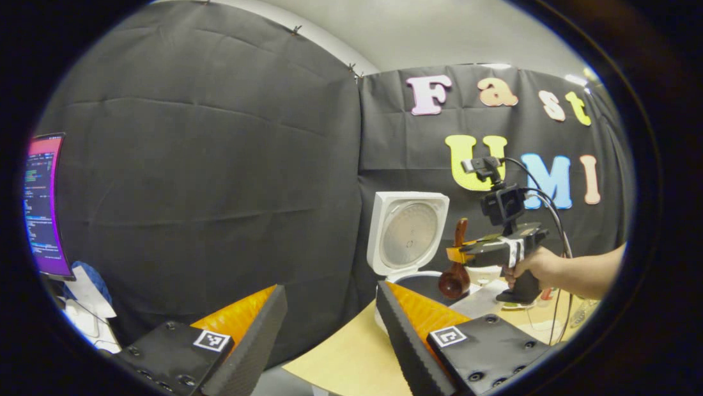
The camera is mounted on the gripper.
* **closer to viewer pixel (408, 74) vs pixel (434, 276):** pixel (434, 276)
* **closer to viewer pixel (465, 182) vs pixel (245, 152):** pixel (245, 152)
* **closer to viewer pixel (392, 321) vs pixel (427, 134):** pixel (392, 321)
* **Euclidean pixel (408, 74)–pixel (434, 276) (millimeters):** 1402
* **distance from camera to pixel (411, 139) (millimeters):** 1132
* **Distance (pixel (427, 134), pixel (411, 139)) (millimeters):** 104
